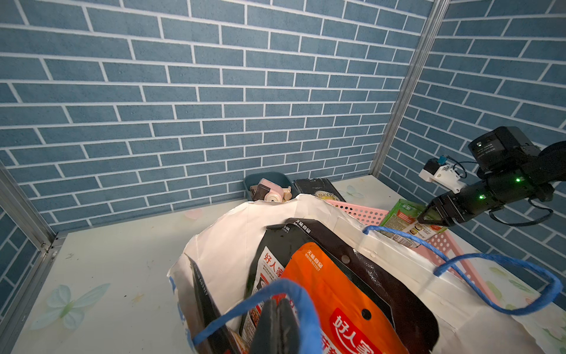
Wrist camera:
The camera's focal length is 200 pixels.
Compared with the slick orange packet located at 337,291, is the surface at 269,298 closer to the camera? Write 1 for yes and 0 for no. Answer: 1
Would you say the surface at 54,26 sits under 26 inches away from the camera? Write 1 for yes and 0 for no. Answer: 1
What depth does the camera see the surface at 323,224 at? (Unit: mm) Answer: 271
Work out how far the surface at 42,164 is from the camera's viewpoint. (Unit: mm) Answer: 454
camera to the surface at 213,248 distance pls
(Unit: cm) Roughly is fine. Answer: 23
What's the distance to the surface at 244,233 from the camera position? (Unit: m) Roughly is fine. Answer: 0.27
